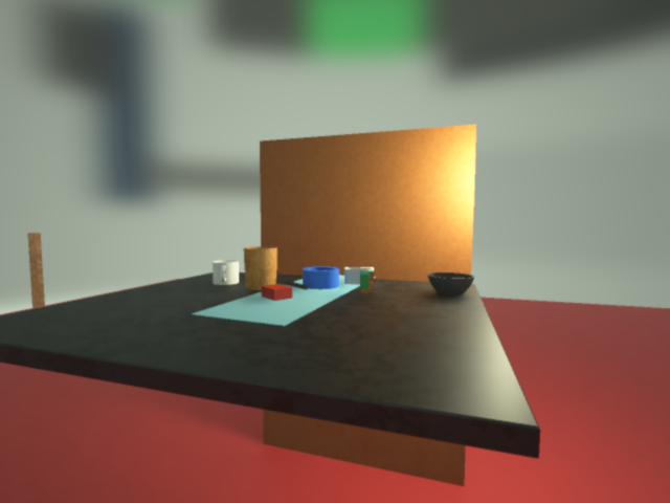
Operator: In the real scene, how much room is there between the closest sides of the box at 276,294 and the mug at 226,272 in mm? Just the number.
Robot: 191
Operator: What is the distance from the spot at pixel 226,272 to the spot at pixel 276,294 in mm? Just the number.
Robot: 276
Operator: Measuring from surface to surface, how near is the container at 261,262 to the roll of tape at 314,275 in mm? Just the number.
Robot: 70
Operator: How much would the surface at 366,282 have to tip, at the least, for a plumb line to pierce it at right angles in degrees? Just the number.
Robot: 90
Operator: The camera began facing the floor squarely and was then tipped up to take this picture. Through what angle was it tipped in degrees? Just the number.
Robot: 86
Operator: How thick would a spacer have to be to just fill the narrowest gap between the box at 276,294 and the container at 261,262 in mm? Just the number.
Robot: 70
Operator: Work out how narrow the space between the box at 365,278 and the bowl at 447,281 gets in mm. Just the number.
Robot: 135
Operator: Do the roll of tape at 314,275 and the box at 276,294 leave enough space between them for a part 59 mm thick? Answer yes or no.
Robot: yes
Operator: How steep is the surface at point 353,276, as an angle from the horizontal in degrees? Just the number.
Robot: 90
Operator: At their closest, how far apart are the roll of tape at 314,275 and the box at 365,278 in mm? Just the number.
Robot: 83
